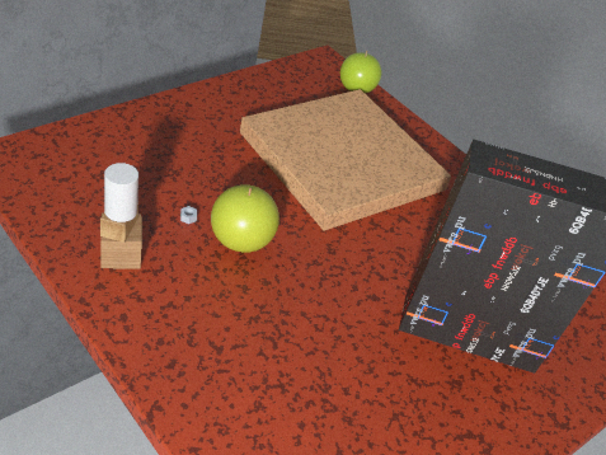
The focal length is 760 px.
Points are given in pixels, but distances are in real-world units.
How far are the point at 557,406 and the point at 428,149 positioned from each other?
0.443 metres

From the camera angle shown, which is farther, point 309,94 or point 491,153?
point 309,94

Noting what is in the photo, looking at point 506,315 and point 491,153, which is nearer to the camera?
point 491,153

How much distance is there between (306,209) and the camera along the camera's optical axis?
99.5 cm

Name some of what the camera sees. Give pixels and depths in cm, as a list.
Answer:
- box (343, 158): 104.7 cm
- cylinder (121, 192): 79.0 cm

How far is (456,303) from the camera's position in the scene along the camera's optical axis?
0.828 meters

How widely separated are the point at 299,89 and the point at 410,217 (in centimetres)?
30.5

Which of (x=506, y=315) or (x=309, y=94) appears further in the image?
(x=309, y=94)

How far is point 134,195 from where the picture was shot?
803 millimetres

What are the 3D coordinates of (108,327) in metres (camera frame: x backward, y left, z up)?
(-0.805, 0.209, -0.107)

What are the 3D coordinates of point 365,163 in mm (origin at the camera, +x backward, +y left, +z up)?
(-1047, -84, 87)

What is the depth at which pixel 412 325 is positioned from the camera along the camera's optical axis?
0.868 m

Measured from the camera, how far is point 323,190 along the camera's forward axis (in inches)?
39.00

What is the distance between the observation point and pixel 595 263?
0.750 m

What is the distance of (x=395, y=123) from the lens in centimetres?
112.8

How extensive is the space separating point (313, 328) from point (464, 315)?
0.166m

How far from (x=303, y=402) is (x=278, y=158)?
36.4cm

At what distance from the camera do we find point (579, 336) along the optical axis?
926 mm
